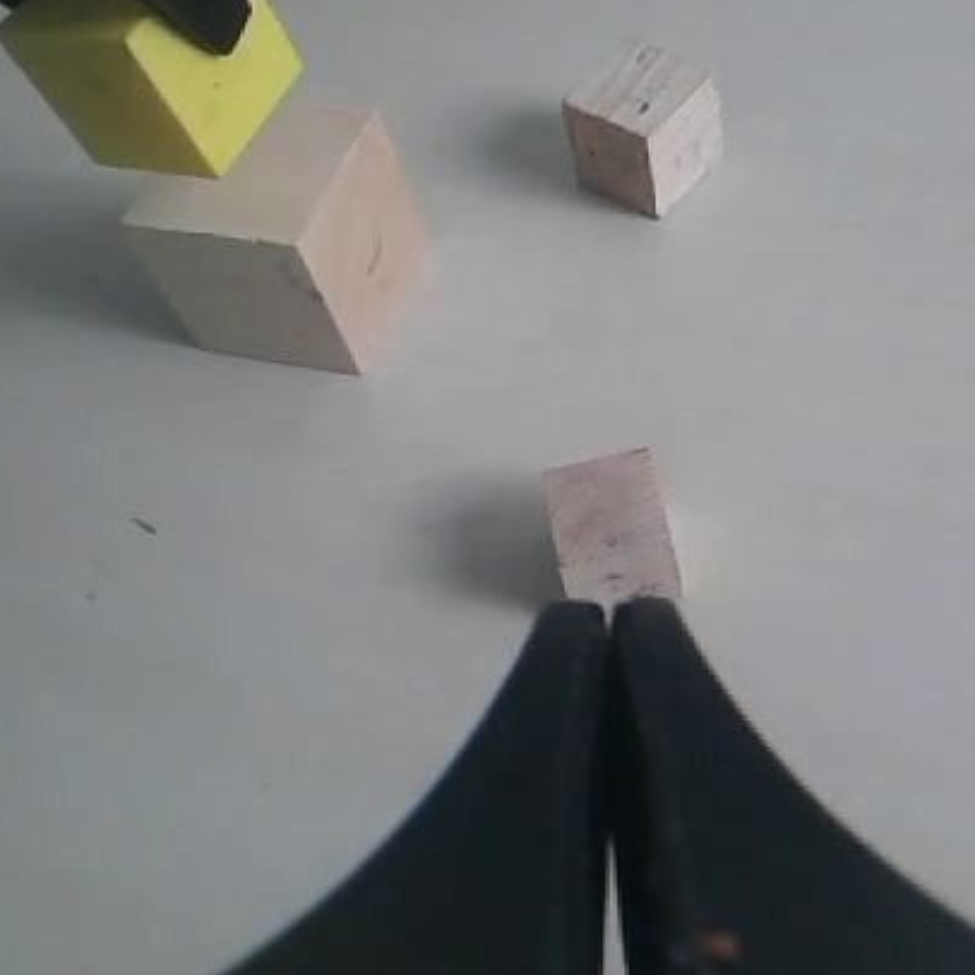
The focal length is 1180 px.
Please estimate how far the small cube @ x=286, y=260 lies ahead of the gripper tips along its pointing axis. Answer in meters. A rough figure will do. 0.33
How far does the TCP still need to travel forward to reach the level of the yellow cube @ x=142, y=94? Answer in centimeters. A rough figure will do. 28
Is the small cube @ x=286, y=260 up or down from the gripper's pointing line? down
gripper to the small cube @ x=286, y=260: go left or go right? left
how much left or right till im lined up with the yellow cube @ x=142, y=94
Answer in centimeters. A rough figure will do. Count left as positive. +14
